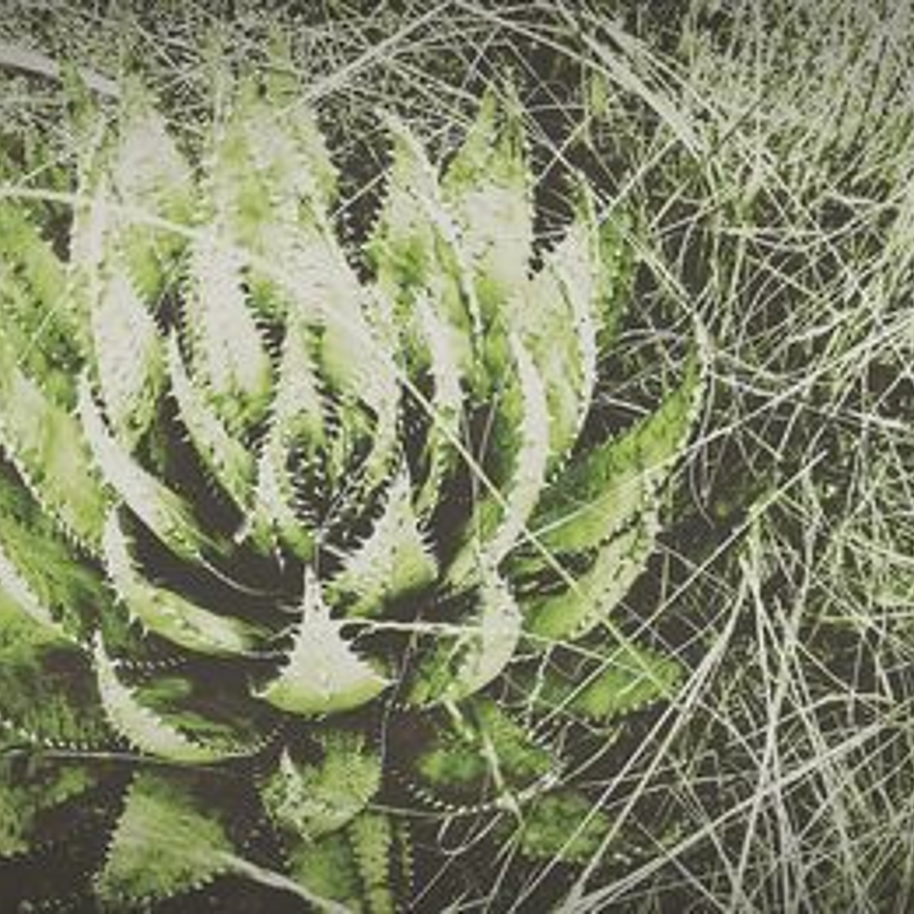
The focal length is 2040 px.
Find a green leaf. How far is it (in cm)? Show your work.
Pixel: (131, 250)
Edges: (124, 432), (134, 82)
Span in pixels = sqrt((134 - 124)^2 + (432 - 82)^2) = 350 px
True span: about 15.9 cm
Depth = focal length * true span / span in pixels = 2040 * 15.9 / 350 = 92.7 cm
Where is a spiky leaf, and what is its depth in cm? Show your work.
Pixel: (162, 842)
Edges: (120, 901), (201, 786)
Span in pixels = sqrt((201 - 120)^2 + (901 - 786)^2) = 141 px
True span: about 5.9 cm
Depth = focal length * true span / span in pixels = 2040 * 5.9 / 141 = 85.4 cm
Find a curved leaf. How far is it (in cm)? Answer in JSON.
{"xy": [33, 400], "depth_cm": 88.8}
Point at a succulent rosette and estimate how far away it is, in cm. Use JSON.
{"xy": [232, 513], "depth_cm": 90.8}
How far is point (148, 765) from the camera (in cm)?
87.0
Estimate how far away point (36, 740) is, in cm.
86.1
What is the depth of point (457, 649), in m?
0.867
